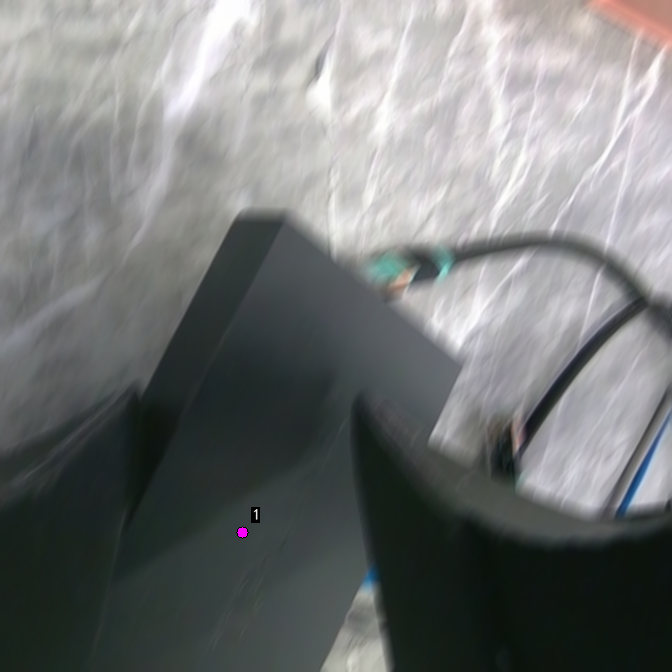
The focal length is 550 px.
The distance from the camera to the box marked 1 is 6.2 in.
